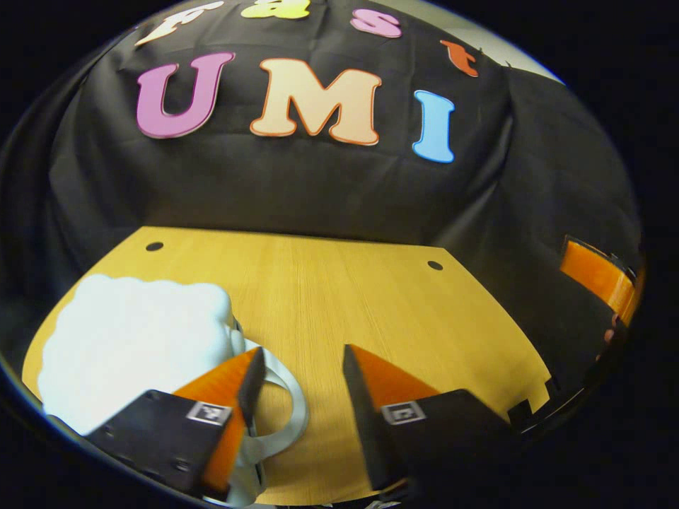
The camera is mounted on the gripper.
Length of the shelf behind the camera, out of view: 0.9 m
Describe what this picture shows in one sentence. A fisheye view shows a gripper with orange and black fingers over a wooden table, next to a white object with a bumpy edge and a loop-shaped handle, with colourful letters on black cloth behind.
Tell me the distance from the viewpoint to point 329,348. Approximately 0.325 m.
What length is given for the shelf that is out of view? The shelf's length is given as 0.9 m.
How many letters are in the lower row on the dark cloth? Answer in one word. Three
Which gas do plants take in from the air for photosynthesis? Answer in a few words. Carbon dioxide
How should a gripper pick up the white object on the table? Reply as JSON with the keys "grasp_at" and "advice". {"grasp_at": "the loop-shaped handle", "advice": "Close the fingers gently around the handle, check the hold, then lift slowly and keep it level."}
